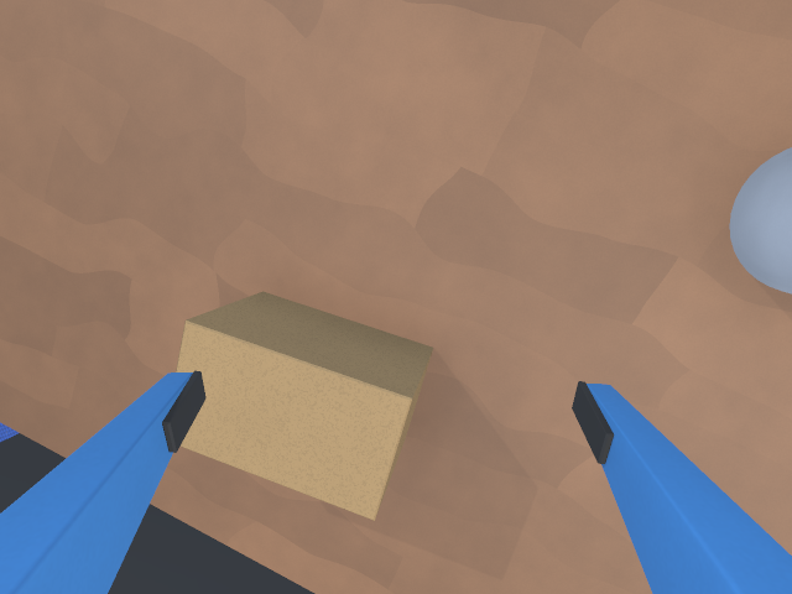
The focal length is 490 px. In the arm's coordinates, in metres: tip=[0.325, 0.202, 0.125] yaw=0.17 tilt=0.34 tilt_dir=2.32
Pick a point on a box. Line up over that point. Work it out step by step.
Box: pixel (303, 397)
Going straight down, the gripper lands at: (454, 273)
Gap right in the picture ≈ -0.058 m
Gap up in the picture ≈ -0.048 m
Picture right, in the arm's axes = (cos(yaw), sin(yaw)) = (cos(0.17), sin(0.17)) = (0.986, 0.169)
Picture up, in the arm's axes = (-sin(yaw), cos(yaw)) = (-0.169, 0.986)
Move = gap right × picture right + gap up × picture up = -0.058 × (0.986, 0.169) + (-0.048) × (-0.169, 0.986) = (-0.049, -0.057) m
Target = tip + move = (0.325, 0.202) + (-0.049, -0.057) = (0.276, 0.145) m
Length of the move = √((-0.049)² + (-0.057)²) = 0.075 m
Lined up already (within 0.02 m)? 0.075 ≥ 0.02, so no
